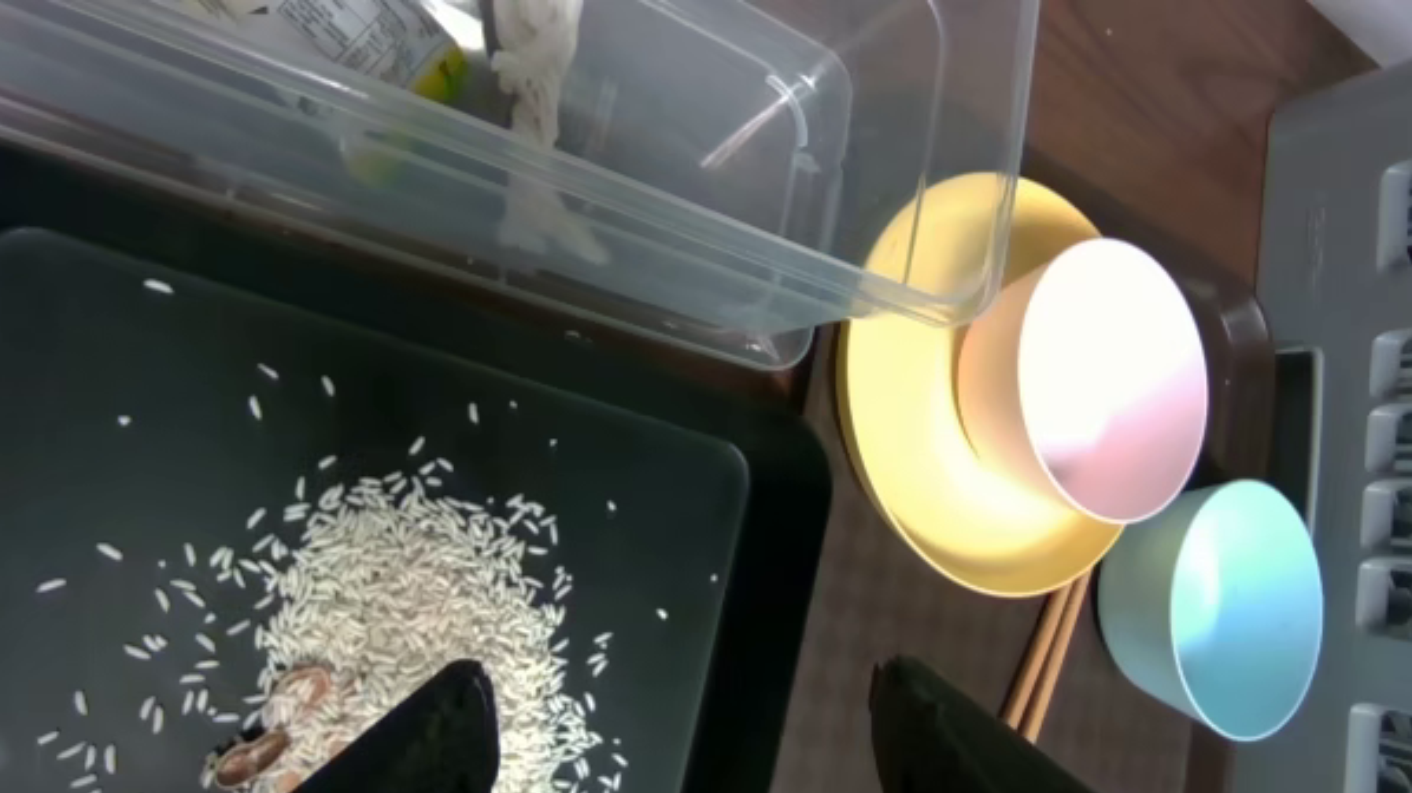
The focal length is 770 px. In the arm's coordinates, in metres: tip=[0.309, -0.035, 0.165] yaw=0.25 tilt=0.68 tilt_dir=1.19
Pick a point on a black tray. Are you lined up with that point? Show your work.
Black tray: at (730, 451)
Where the gripper would land if lowered vertically: (443, 565)
Offset right in the picture: about 0.105 m
Offset up in the picture: about 0.039 m
Picture right, in the arm's axes = (cos(yaw), sin(yaw)) = (cos(0.25), sin(0.25)) = (0.969, 0.247)
Picture up, in the arm's axes = (-sin(yaw), cos(yaw)) = (-0.247, 0.969)
Move = offset right * picture right + offset up * picture up = 0.105 * (0.969, 0.247) + 0.039 * (-0.247, 0.969) = (0.092, 0.064) m
Goal = tip + move = (0.309, -0.035) + (0.092, 0.064) = (0.401, 0.029) m
Length of the move = sqrt(0.092^2 + 0.064^2) = 0.112 m
Lined up (within 0.02 m)? 0.112 >= 0.02, so no
